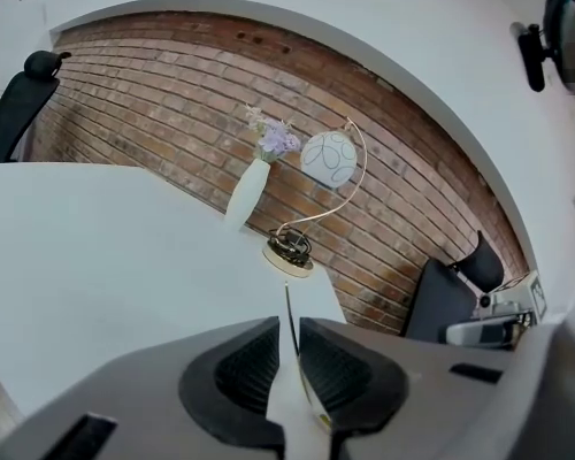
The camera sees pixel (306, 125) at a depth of 21 inches.
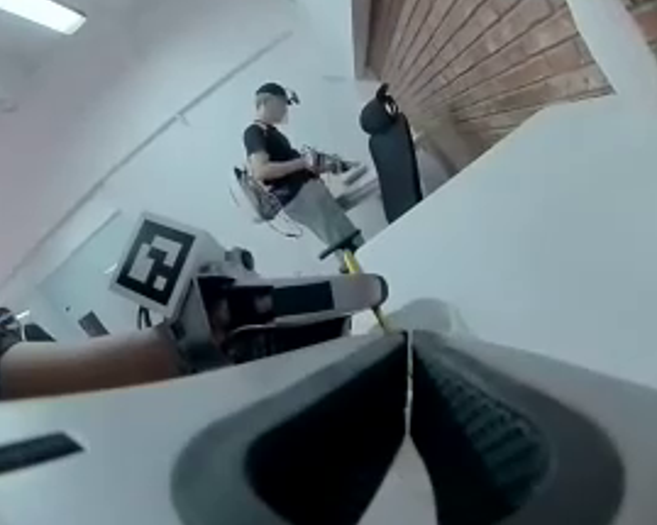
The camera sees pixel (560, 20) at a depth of 19 inches.
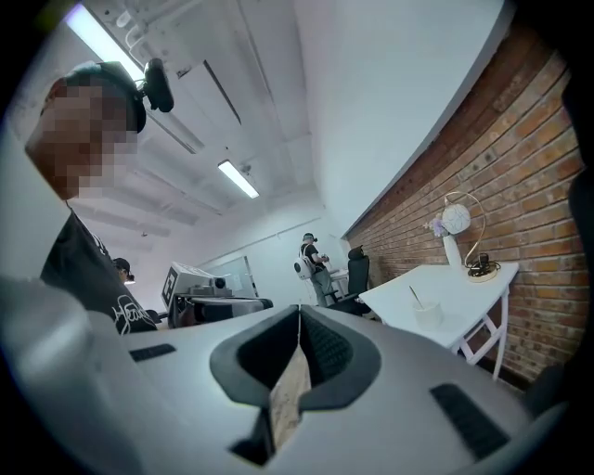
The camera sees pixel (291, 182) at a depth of 139 inches.
